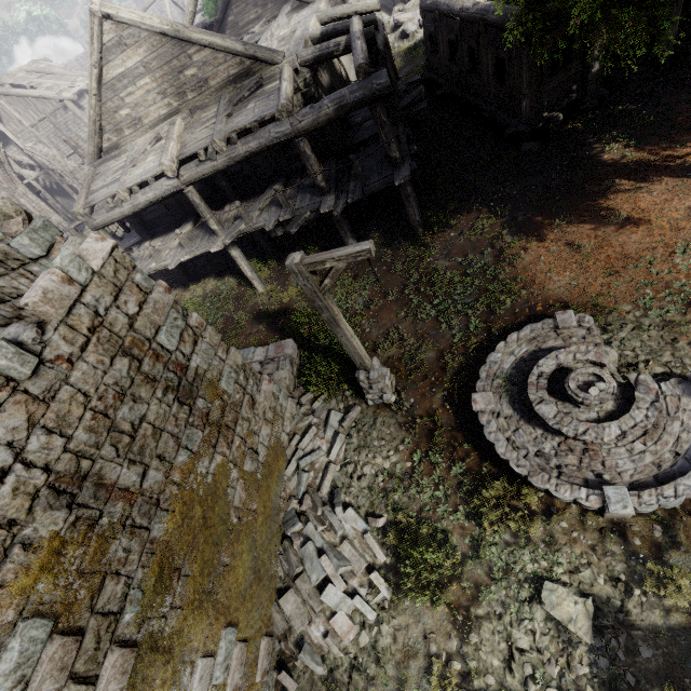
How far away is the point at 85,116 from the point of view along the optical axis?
98.0 ft

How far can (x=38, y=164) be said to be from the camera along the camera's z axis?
106ft

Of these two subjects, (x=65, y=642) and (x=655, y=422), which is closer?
(x=65, y=642)

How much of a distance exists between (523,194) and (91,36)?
550 inches

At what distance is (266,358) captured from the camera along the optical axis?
11156 mm

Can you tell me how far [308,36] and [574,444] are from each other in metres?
14.6

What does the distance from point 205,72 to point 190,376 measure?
10331 millimetres

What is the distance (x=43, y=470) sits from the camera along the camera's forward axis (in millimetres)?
4105

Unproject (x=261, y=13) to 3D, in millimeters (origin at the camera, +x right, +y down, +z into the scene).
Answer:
(-4848, -19234, 20016)

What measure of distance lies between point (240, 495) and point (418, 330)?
6.20 metres

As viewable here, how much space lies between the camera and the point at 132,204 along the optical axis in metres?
12.0

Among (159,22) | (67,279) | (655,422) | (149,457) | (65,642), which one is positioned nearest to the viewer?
(65,642)

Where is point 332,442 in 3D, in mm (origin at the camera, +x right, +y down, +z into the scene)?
(-352, 2524, 9023)

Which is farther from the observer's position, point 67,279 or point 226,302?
point 226,302

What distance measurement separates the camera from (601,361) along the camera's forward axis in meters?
6.82

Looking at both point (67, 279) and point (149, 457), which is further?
point (149, 457)

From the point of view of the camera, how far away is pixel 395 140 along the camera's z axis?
395 inches

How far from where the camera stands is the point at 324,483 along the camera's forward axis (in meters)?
8.44

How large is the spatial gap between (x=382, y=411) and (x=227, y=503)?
425 cm

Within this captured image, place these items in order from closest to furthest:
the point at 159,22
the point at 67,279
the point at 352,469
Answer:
the point at 67,279 < the point at 352,469 < the point at 159,22

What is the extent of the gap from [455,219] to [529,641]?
10871 millimetres

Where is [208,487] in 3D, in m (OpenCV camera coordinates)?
(-2.51, 2.61, 6.35)

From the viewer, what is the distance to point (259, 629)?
6.81m
